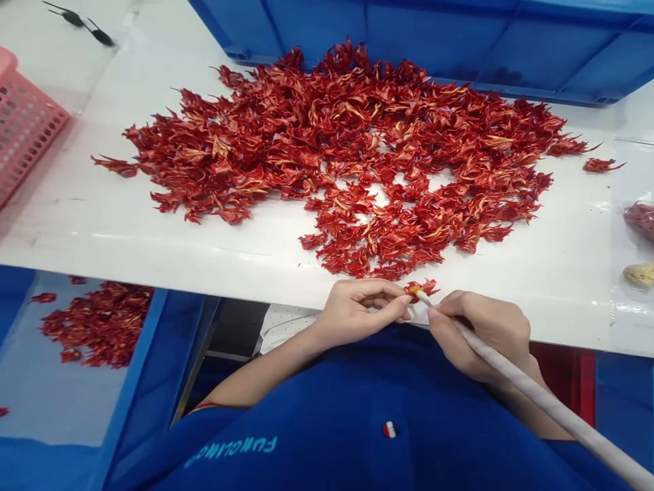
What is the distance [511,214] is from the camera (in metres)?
0.235

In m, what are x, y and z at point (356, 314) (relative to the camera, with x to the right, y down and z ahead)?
(0.029, 0.088, 0.201)

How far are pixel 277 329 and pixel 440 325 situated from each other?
0.301 m

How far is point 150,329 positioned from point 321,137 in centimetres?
49.5

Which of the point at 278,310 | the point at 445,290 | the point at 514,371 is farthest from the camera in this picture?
the point at 278,310

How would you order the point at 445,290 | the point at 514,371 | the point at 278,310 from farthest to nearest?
the point at 278,310, the point at 445,290, the point at 514,371

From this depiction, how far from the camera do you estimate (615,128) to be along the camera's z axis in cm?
23.1

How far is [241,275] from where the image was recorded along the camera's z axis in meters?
0.293

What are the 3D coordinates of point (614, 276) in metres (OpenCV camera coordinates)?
(0.366, 0.052, 0.202)

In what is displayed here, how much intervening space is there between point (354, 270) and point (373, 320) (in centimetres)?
7.7

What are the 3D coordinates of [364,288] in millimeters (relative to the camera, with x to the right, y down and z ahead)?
(37, 54, 201)

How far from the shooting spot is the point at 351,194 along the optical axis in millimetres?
275

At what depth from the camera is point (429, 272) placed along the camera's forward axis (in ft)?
0.808

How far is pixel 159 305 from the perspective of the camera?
0.433m

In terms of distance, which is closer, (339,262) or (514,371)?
(514,371)

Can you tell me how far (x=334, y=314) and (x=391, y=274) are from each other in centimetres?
8.7

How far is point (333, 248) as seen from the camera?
0.260 meters

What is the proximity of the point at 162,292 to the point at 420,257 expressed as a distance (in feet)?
1.450

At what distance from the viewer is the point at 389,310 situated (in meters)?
0.193

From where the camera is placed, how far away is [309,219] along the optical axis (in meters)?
0.290

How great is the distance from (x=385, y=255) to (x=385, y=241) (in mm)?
22
